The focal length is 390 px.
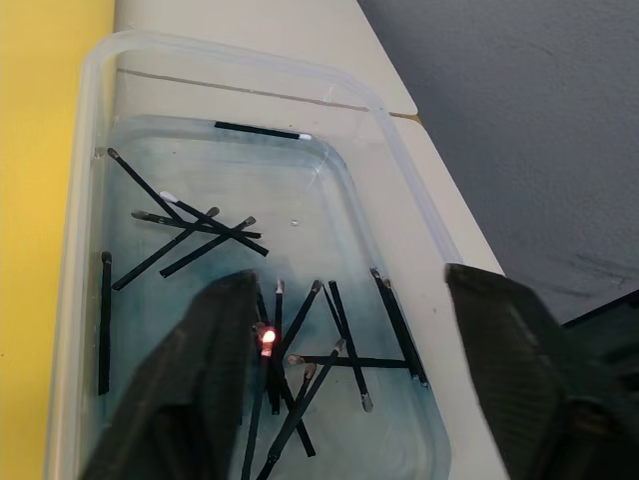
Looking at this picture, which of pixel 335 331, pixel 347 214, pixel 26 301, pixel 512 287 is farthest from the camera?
pixel 347 214

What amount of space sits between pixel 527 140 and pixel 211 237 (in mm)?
330

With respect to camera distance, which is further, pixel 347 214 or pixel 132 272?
pixel 347 214

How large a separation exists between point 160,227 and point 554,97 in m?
0.350

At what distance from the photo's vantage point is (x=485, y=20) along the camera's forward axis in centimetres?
36.2

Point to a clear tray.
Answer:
(91, 200)

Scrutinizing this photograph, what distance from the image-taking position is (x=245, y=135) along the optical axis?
0.740 feet

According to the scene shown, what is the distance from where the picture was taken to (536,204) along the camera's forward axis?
0.383m

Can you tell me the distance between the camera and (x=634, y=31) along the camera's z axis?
0.294m

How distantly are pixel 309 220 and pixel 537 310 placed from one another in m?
0.143

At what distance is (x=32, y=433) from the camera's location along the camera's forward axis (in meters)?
0.113

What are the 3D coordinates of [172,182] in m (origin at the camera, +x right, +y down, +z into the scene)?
(-0.070, -0.026, 0.182)

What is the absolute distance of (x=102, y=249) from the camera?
0.500 feet

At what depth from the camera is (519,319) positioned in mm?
71

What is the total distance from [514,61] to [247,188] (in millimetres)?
303

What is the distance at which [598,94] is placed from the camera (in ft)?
1.043

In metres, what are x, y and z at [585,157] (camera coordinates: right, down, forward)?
(0.233, -0.070, 0.337)

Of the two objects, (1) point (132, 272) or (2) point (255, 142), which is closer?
(1) point (132, 272)
